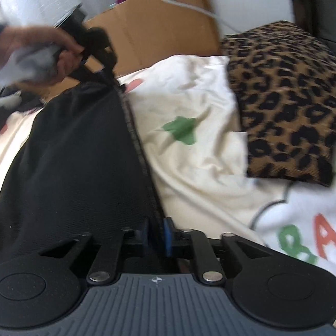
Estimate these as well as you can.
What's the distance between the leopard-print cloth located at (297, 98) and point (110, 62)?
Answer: 29.6 centimetres
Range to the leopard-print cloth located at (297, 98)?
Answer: 15.9 centimetres
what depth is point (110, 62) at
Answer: 29.5 centimetres
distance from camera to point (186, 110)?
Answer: 26.9 centimetres
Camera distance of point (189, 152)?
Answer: 22.2 centimetres
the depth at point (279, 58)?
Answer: 17.7 centimetres
